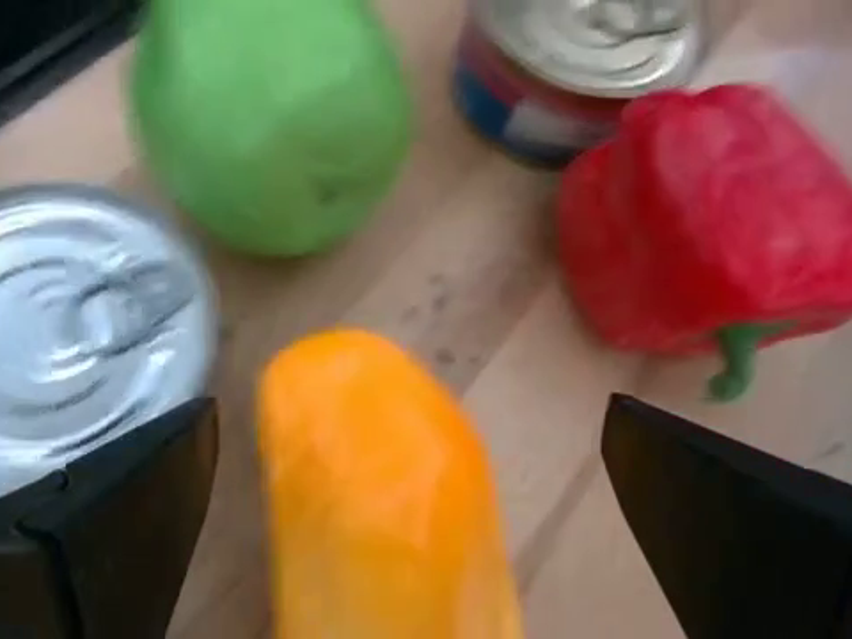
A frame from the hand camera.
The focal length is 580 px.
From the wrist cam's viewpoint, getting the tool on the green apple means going up.
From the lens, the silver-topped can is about 132 millimetres away.
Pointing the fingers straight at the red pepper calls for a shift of 78 millimetres right and 30 millimetres up.
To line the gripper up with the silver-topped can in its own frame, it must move 6 millimetres up.
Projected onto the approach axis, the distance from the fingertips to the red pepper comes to 41 millimetres.
